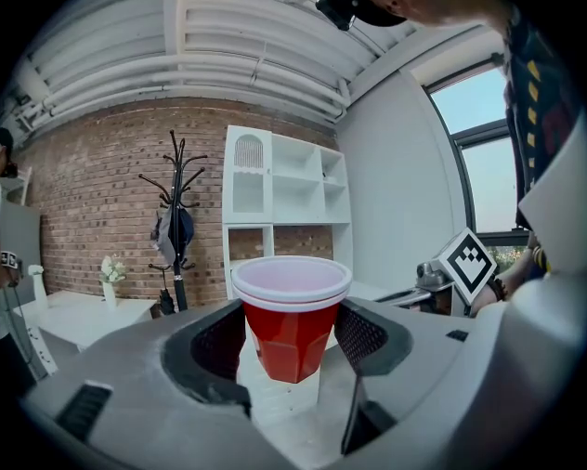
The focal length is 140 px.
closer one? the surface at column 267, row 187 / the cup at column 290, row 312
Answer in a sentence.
The cup at column 290, row 312 is in front.
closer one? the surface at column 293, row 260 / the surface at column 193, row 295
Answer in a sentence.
The surface at column 293, row 260 is in front.
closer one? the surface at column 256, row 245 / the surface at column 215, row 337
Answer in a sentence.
The surface at column 215, row 337 is in front.
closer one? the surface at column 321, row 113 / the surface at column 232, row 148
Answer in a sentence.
The surface at column 232, row 148 is in front.
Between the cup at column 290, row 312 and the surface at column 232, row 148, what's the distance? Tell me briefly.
About 96.3 cm apart.
